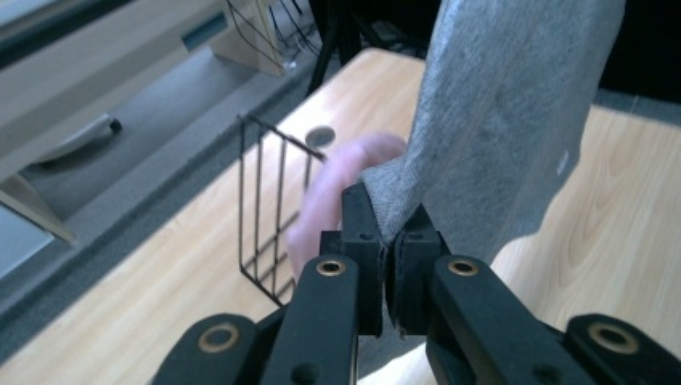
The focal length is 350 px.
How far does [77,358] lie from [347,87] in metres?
0.546

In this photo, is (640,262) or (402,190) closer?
(402,190)

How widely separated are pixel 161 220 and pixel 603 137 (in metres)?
1.329

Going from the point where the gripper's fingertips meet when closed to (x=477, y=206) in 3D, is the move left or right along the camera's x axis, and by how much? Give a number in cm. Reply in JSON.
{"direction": "right", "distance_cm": 5.6}

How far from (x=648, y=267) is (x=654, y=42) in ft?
3.294

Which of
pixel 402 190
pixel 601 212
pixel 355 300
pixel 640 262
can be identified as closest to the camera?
pixel 355 300

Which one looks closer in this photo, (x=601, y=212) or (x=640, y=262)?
(x=640, y=262)

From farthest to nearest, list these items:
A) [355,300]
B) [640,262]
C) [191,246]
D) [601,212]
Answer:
1. [191,246]
2. [601,212]
3. [640,262]
4. [355,300]

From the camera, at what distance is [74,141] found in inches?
60.82

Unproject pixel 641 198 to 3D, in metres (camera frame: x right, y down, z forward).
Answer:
(0.346, 0.006, 0.398)

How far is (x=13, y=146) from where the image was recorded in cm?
107.1

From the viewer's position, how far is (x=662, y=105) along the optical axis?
115.8cm

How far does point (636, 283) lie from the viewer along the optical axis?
34.5 cm

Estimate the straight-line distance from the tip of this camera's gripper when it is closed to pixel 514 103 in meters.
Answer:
0.083

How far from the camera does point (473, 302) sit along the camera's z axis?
0.062 metres

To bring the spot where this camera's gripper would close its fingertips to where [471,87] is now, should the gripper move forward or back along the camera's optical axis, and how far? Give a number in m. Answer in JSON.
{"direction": "back", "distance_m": 0.023}

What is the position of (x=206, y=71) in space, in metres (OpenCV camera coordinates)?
(-0.739, -0.666, 1.904)

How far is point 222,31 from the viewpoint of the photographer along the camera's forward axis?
1.447 meters

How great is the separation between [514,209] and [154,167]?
157.4cm

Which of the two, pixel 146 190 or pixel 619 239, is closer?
pixel 619 239

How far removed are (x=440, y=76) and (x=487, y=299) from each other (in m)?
0.053

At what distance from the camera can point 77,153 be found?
1633mm

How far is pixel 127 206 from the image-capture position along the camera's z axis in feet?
4.479

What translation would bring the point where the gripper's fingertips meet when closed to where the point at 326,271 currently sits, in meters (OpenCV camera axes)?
(-0.013, 0.009, -0.040)

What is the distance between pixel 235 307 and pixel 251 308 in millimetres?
20

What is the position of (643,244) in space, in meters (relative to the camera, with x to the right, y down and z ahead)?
(0.321, 0.055, 0.367)

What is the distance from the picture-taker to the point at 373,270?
0.267ft
